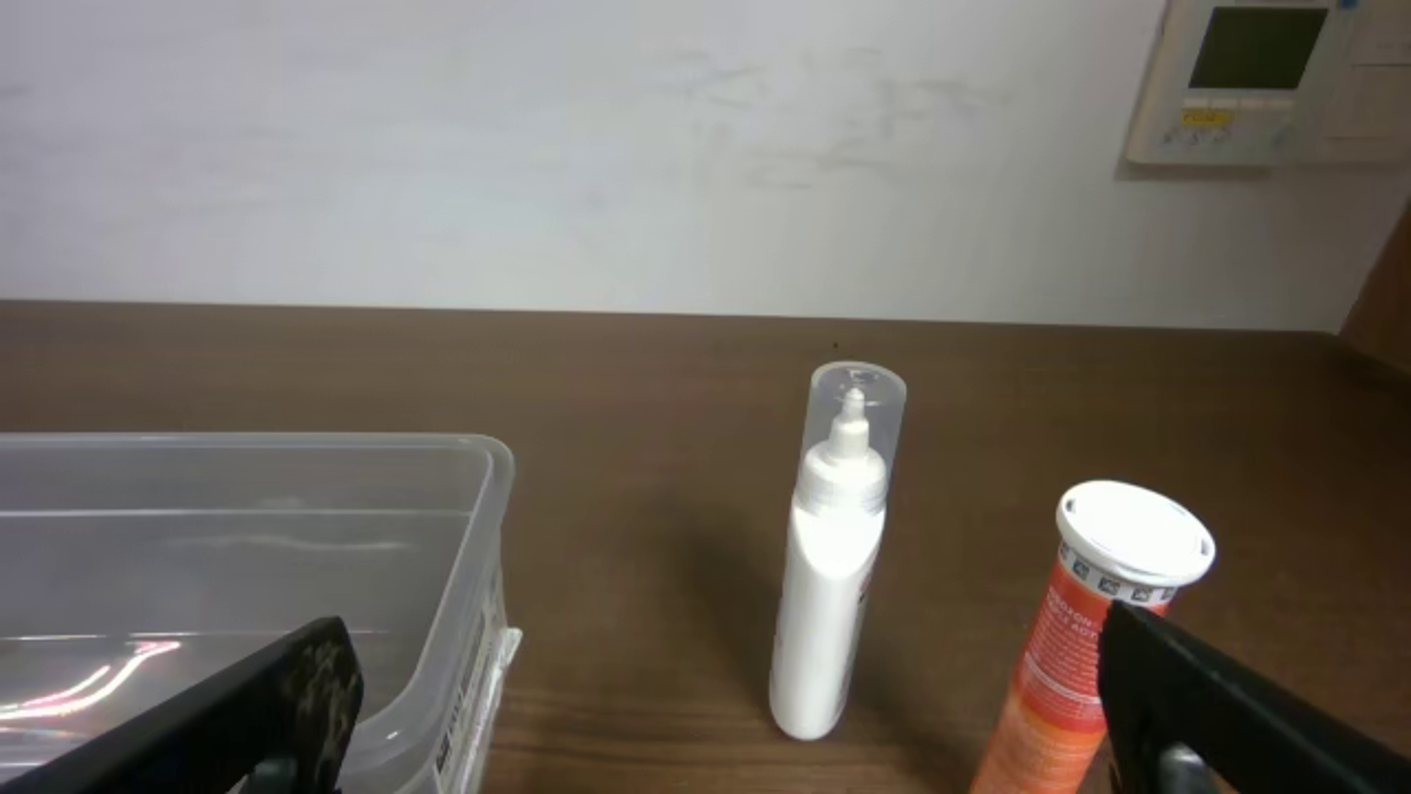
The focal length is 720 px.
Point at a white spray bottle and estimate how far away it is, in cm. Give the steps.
Position in the image: (832, 561)
Edge pixels: (788, 544), (875, 558)
Apparent span = √((875 - 788)² + (558 - 544)²) = 88 px
Physical span ≈ 2.8 cm
Distance from the camera = focal length · physical span / apparent span = 720 · 2.8 / 88 = 22.9 cm
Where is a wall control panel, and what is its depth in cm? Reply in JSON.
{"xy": [1268, 80], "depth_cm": 51.7}
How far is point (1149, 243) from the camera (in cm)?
58.7
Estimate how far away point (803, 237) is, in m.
0.593
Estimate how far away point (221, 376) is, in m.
0.514
